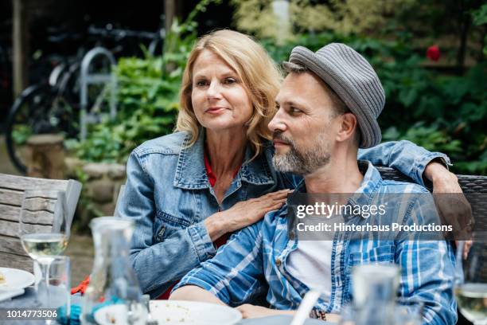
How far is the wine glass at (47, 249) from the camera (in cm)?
206.8
